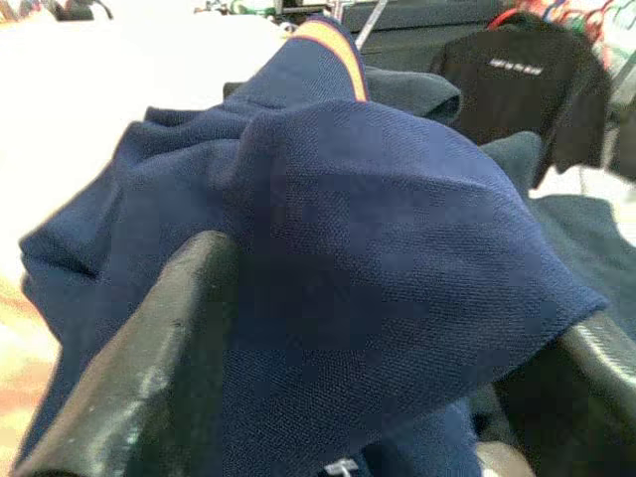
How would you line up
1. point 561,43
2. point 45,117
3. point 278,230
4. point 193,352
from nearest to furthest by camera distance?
point 193,352 < point 278,230 < point 45,117 < point 561,43

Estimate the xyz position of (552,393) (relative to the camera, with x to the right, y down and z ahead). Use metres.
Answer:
(0.037, 0.025, 0.065)

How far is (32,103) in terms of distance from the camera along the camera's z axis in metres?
0.398

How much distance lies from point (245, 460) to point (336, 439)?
0.019m

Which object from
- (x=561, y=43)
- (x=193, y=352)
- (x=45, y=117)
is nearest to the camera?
(x=193, y=352)

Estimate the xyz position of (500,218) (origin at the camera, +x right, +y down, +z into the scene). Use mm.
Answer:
(32, -4, 73)

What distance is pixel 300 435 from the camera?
0.080m

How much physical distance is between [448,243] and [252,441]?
0.180 feet

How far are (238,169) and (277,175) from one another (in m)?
0.016

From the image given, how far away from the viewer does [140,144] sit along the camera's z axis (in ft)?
0.455

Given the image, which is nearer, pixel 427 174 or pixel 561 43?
pixel 427 174

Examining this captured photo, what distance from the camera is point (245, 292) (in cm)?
9.4

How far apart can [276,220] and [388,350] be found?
0.126 ft

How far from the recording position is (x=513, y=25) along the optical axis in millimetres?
843

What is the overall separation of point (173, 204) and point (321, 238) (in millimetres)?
53

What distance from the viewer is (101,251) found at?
0.408ft

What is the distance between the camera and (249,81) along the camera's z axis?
0.164 meters

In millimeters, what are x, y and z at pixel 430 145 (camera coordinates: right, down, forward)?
(24, -21, 89)

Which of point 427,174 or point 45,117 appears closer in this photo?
point 427,174

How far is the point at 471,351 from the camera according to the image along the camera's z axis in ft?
0.215

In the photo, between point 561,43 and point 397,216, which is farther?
point 561,43

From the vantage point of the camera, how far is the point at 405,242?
0.247 feet

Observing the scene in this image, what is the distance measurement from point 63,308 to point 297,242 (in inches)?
3.27
